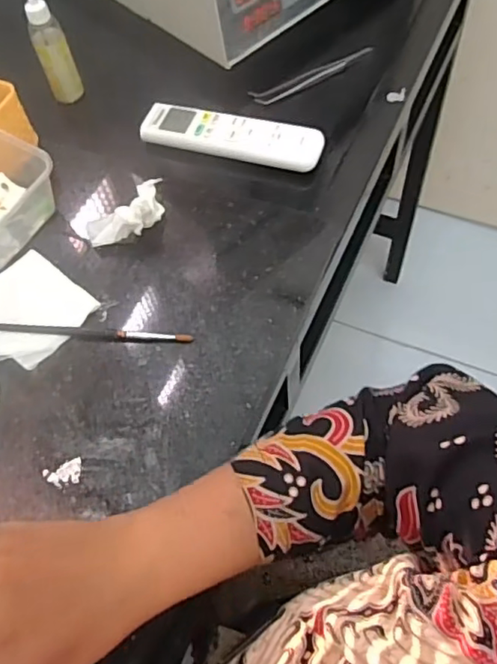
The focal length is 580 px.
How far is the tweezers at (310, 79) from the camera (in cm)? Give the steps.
Opposite edges: (251, 98), (372, 51)
Real size across the view ≈ 13.7 cm
Size in the image = sqrt((372 - 251)^2 + (98 - 51)^2) = 130 px
Depth = focal length * real size / size in the image = 580 * 13.7 / 130 = 61.1 cm
